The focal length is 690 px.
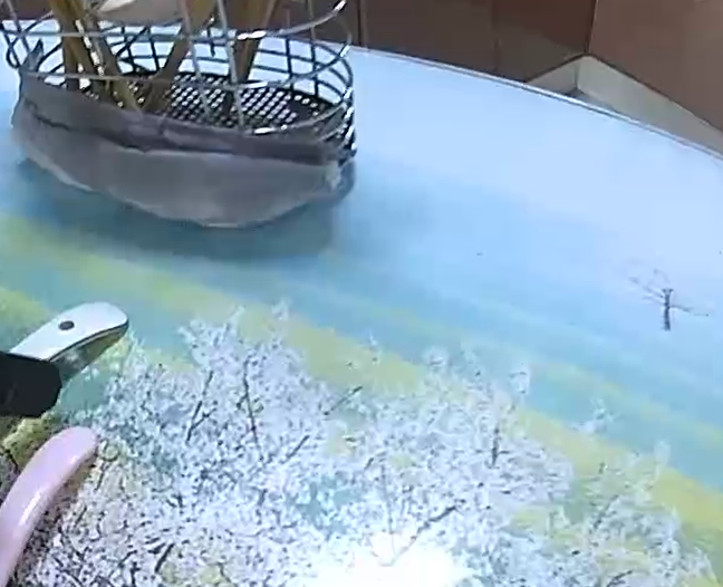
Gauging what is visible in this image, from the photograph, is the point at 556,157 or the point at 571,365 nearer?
the point at 571,365

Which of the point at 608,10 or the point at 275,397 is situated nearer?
the point at 275,397

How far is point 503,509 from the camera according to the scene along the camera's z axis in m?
0.192

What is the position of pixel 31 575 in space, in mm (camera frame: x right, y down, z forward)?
(-93, 80, 167)

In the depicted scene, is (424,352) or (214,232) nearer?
(424,352)

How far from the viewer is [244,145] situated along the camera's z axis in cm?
24.0

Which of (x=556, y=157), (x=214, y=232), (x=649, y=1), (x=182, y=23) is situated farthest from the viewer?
(x=649, y=1)

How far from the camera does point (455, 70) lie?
360 millimetres

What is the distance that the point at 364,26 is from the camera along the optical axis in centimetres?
76.2

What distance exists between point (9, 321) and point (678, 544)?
24.6cm

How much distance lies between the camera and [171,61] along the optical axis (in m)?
0.237

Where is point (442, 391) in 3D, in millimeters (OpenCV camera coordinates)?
(26, 30, 220)

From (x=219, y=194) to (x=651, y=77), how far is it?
113.1 centimetres

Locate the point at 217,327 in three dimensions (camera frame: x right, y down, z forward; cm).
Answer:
(-5.0, 1.2, 23.3)

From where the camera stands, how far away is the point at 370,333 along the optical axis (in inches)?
9.22

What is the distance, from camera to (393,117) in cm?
32.6

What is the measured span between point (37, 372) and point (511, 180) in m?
0.210

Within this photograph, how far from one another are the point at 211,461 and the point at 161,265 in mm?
89

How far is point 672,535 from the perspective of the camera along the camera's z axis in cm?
19.0

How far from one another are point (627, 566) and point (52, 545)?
0.564 feet

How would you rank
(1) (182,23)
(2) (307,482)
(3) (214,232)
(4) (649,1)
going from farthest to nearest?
(4) (649,1)
(3) (214,232)
(1) (182,23)
(2) (307,482)

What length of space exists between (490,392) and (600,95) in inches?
46.50

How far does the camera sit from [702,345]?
0.242m
